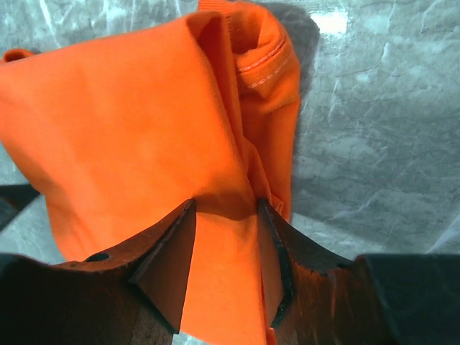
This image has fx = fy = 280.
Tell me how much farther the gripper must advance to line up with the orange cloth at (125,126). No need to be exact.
2 centimetres
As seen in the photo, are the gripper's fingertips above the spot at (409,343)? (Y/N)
Y
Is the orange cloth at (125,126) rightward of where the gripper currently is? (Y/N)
N
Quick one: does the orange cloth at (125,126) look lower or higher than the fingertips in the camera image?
higher
